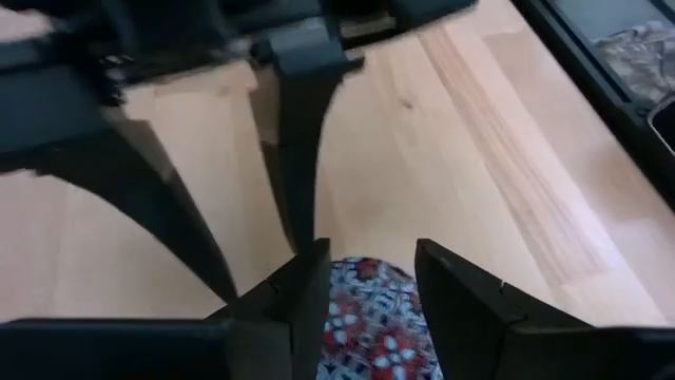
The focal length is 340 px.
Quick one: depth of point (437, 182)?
Its depth is about 0.201 metres.
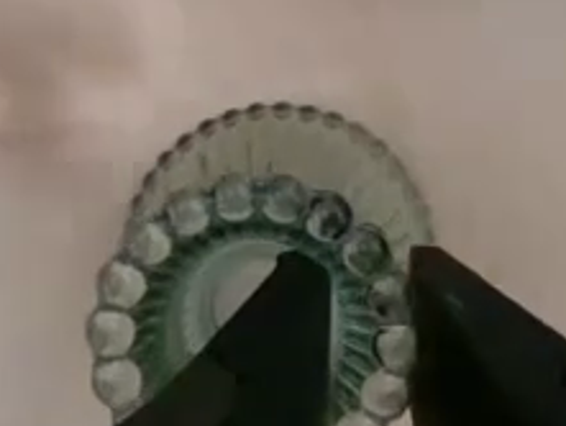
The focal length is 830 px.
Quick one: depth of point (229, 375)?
Its depth is about 0.071 metres.
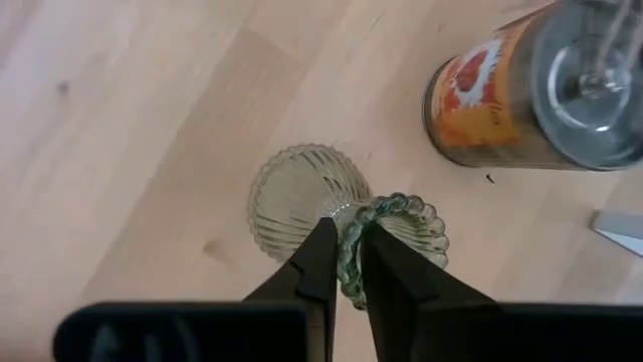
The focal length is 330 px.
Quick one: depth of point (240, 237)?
Its depth is about 0.197 metres.
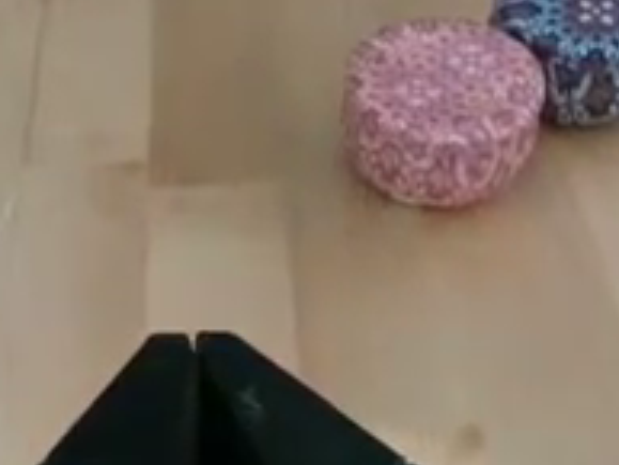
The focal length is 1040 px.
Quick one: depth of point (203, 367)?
Its depth is about 0.096 metres.
